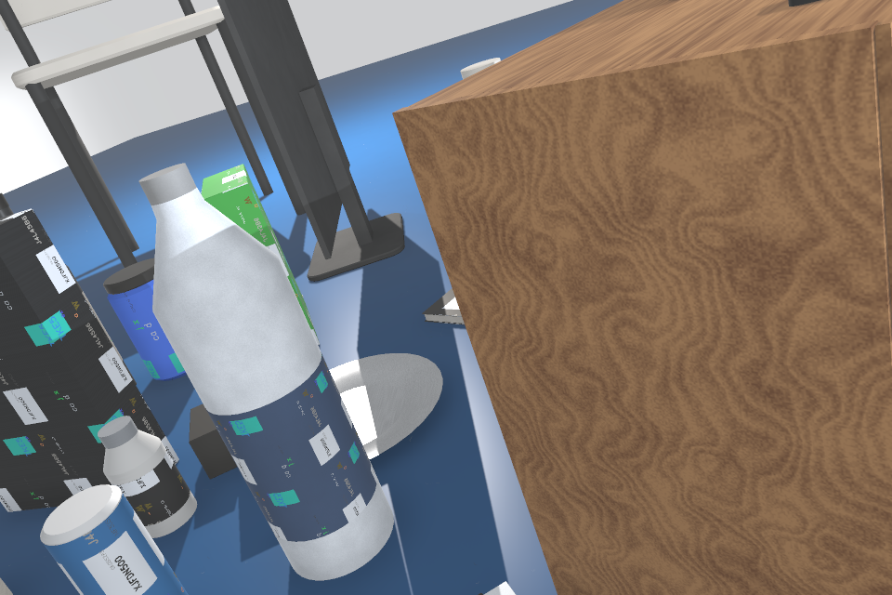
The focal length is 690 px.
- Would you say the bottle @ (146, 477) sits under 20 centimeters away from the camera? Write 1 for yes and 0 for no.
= 0
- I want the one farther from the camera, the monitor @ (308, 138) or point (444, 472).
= monitor @ (308, 138)
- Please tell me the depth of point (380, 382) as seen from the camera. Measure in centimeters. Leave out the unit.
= 75.4
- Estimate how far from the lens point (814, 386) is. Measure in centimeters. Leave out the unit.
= 24.0
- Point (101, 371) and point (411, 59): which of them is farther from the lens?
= point (411, 59)
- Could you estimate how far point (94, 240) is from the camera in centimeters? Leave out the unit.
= 214.0
